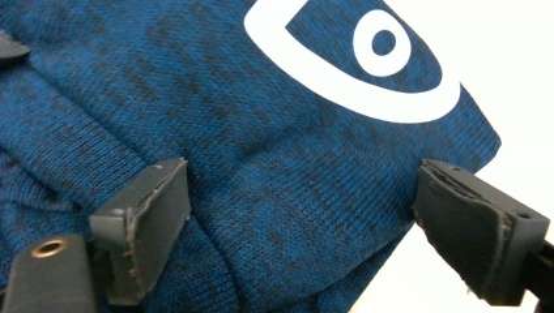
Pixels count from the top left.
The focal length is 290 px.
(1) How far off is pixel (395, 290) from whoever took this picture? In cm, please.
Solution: Around 12.7 cm.
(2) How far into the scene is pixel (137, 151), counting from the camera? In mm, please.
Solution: 91 mm, roughly.
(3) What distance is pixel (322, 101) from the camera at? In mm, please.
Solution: It's roughly 112 mm from the lens.
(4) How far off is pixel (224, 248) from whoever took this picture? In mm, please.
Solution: Close to 89 mm.
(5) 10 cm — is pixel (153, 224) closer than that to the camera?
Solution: yes
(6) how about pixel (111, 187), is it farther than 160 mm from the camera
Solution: no
